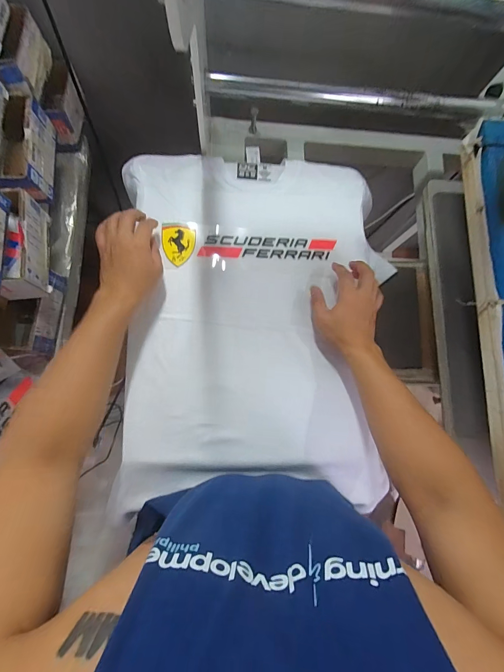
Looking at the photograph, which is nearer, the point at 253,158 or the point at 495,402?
the point at 495,402

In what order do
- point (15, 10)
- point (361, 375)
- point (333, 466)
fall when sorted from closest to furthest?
point (361, 375)
point (333, 466)
point (15, 10)

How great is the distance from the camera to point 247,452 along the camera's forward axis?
1.607ft

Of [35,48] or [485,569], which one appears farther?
[35,48]

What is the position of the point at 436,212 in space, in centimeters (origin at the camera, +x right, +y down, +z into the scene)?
(37.2, -24.9, 60.9)

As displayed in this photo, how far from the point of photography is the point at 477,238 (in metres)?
0.487

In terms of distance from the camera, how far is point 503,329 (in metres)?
0.434

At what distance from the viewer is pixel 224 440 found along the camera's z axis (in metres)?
0.489

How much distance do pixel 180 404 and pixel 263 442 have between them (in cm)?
14.9

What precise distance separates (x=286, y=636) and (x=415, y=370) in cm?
58.3

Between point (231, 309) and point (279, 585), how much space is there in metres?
0.378

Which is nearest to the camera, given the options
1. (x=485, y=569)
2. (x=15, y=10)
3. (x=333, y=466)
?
(x=485, y=569)

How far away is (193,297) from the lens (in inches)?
20.31

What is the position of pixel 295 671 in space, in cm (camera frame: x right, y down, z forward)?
(2.3, 17.5, 15.7)

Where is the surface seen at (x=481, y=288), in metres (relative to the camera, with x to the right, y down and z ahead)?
(0.362, -0.075, 0.475)

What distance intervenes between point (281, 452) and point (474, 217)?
0.499 m

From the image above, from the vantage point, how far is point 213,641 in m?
0.172

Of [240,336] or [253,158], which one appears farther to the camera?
[253,158]

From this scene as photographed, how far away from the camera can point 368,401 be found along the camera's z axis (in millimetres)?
428

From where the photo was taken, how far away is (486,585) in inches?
9.05

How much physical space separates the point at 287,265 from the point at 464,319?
0.346 meters

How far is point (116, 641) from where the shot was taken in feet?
0.561

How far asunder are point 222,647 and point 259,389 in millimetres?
351
